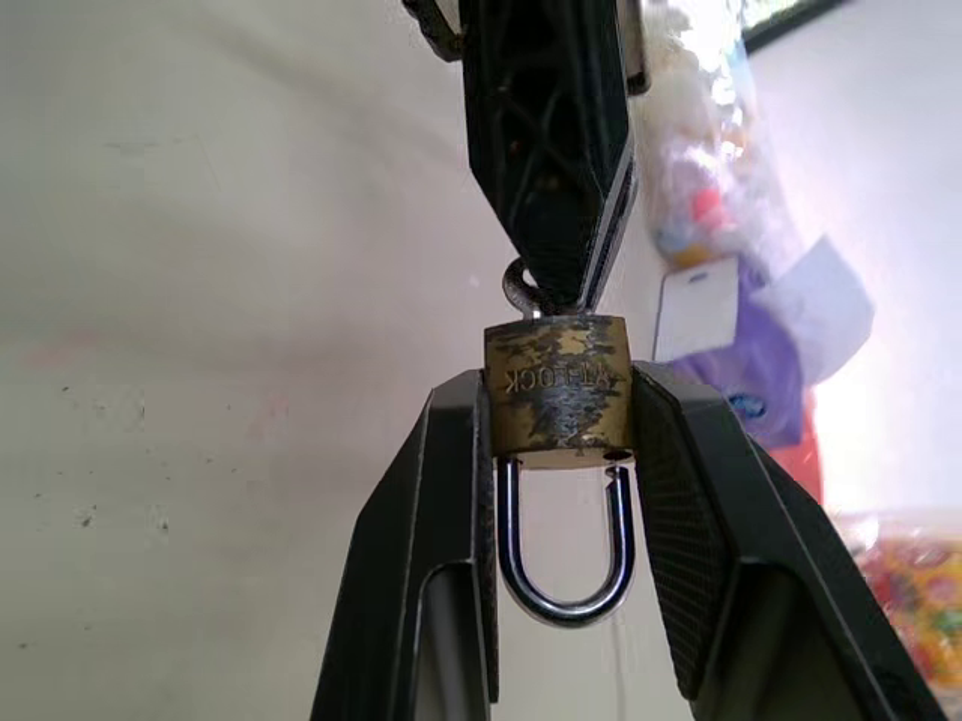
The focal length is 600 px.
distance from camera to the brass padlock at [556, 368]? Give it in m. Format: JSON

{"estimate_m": 0.091}

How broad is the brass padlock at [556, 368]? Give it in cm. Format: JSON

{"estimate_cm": 2.2}

